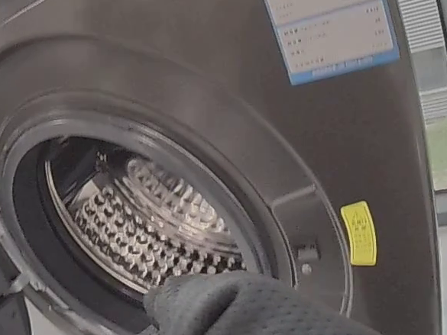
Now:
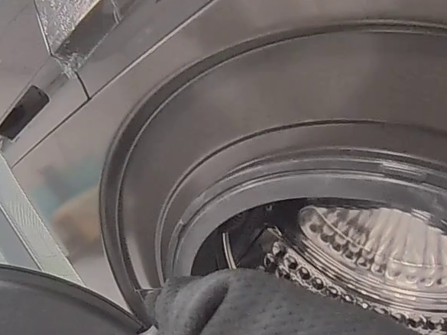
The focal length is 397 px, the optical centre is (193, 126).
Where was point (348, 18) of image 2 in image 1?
[90, 33]
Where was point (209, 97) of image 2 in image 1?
[23, 65]
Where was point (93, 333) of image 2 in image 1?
out of view
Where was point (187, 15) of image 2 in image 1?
[10, 15]
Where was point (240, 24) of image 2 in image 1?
[37, 26]
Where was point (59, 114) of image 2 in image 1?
out of view
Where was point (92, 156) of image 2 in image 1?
out of view
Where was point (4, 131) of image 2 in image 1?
out of view
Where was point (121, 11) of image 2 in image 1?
out of view
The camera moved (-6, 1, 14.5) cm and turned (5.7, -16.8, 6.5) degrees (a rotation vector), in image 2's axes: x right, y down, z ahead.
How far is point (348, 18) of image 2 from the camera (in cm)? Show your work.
In image 1: (90, 33)
Lens distortion: too large to triangulate
Estimated depth ≈ 15.6 cm
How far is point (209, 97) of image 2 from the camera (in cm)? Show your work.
In image 1: (23, 65)
Lens distortion: too large to triangulate
Estimated depth ≈ 22.5 cm
